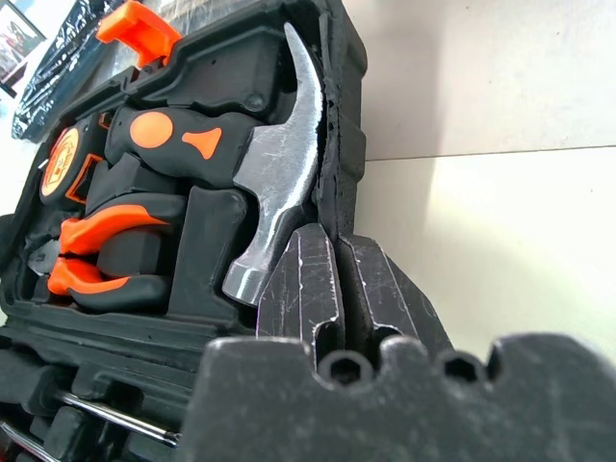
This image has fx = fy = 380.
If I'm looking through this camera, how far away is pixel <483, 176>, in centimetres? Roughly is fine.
12
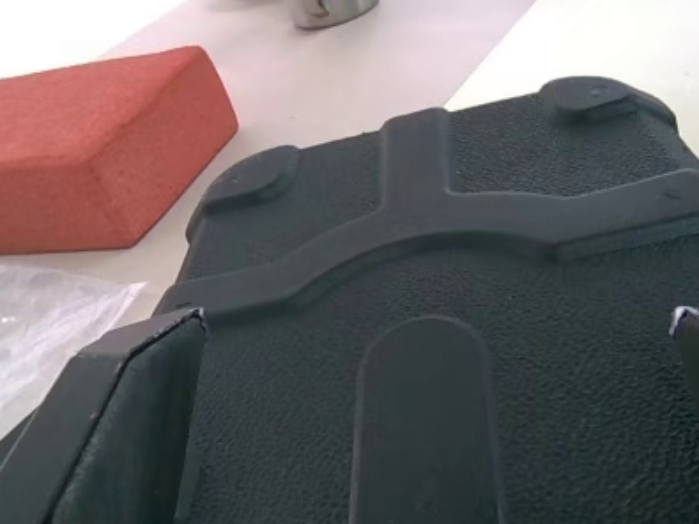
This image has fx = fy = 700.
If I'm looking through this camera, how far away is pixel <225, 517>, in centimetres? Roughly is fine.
11
